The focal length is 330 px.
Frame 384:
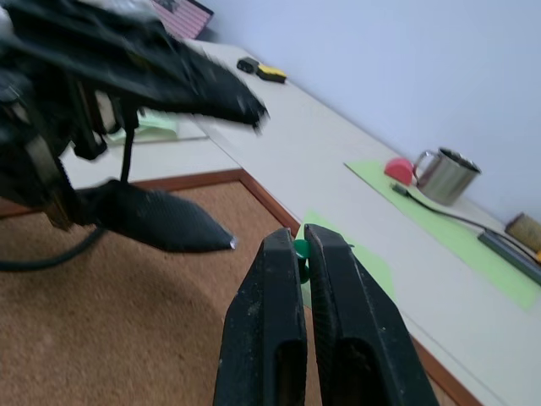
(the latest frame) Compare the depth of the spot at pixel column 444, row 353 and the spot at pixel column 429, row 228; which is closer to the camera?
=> The spot at pixel column 444, row 353
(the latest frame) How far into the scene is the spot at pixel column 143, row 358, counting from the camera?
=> 6.7 inches
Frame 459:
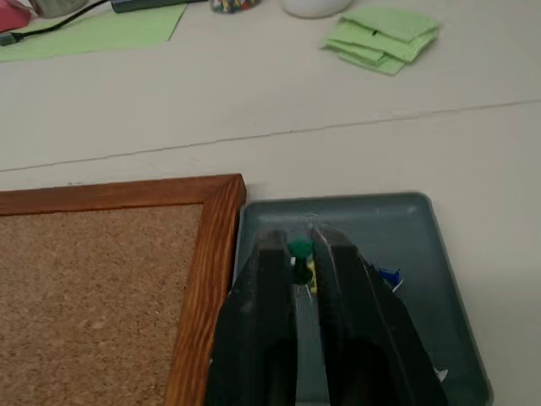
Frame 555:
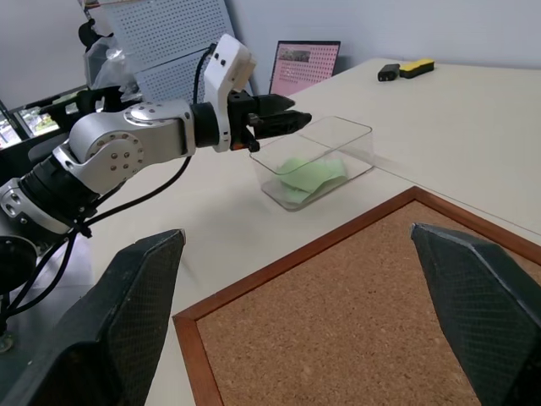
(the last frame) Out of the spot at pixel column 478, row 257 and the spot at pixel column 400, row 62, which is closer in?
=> The spot at pixel column 478, row 257
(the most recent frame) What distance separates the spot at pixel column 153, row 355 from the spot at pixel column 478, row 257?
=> 3.0 inches
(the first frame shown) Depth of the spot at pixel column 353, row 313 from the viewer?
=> 2.5 inches
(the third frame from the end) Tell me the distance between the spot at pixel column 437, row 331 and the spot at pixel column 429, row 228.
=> 7.7 inches
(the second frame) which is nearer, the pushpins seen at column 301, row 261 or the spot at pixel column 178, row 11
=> The pushpins seen at column 301, row 261
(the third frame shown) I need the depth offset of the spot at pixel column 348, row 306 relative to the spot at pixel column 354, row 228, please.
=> -2.8 inches
